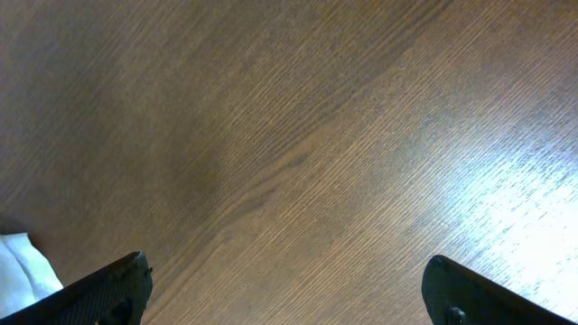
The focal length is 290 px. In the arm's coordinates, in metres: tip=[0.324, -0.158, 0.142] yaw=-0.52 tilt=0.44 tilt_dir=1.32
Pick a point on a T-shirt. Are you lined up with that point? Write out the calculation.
T-shirt: pixel (18, 263)
Where the gripper would land: (308, 202)
Error right in the image: about -0.264 m
Error up in the image: about -0.062 m
Image right, in the arm's axes = (cos(yaw), sin(yaw)) = (cos(-0.52), sin(-0.52)) = (0.868, -0.497)
Image up, in the arm's axes = (-sin(yaw), cos(yaw)) = (0.497, 0.868)
Move = error right * image right + error up * image up = -0.264 * (0.868, -0.497) + (-0.062) * (0.497, 0.868) = (-0.260, 0.077) m
Goal = tip + move = (0.324, -0.158) + (-0.260, 0.077) = (0.064, -0.081) m
Distance to move = sqrt((-0.260)^2 + 0.077^2) = 0.271 m
Lined up (within 0.02 m)? 0.271 >= 0.02, so no
